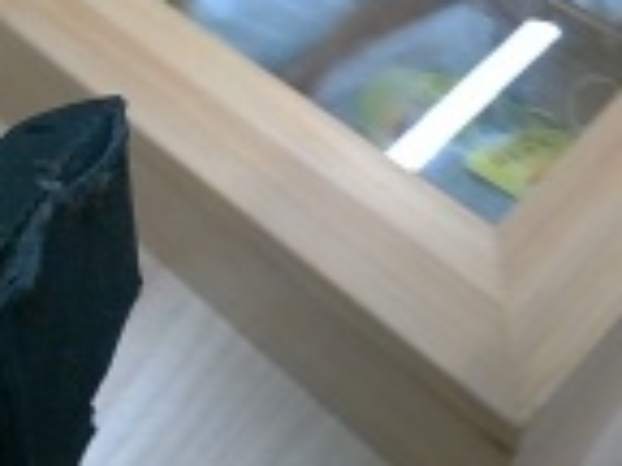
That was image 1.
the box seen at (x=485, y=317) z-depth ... 14.4 centimeters.
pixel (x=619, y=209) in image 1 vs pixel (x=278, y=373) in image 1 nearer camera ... Pixel (x=619, y=209) in image 1.
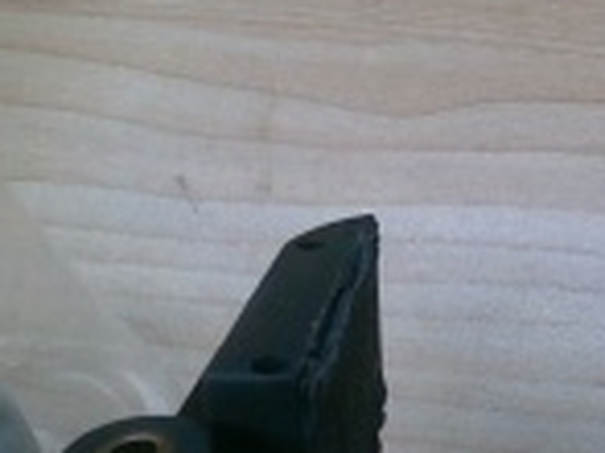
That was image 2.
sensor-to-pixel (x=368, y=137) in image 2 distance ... 16.4 centimeters.
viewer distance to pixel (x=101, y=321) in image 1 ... 9.5 centimeters.
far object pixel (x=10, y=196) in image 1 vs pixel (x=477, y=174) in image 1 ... Pixel (x=477, y=174) in image 1.
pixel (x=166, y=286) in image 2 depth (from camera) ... 16.0 centimeters.
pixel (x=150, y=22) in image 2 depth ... 19.7 centimeters.
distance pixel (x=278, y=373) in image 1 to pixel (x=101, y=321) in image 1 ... 14.4 centimeters.
